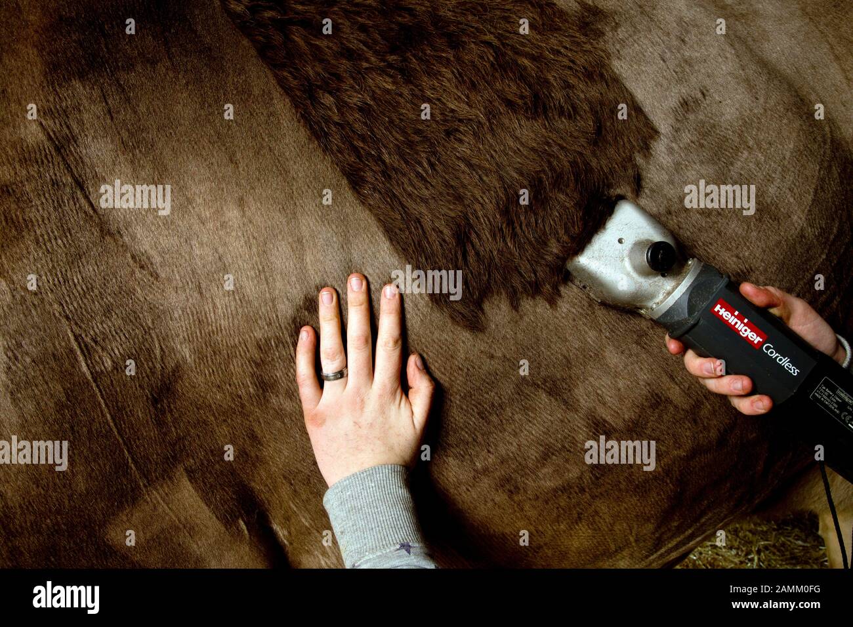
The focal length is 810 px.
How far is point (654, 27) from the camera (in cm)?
78.6
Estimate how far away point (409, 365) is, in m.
0.756
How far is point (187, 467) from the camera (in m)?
0.772
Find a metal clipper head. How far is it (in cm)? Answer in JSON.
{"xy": [633, 263], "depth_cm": 71.4}
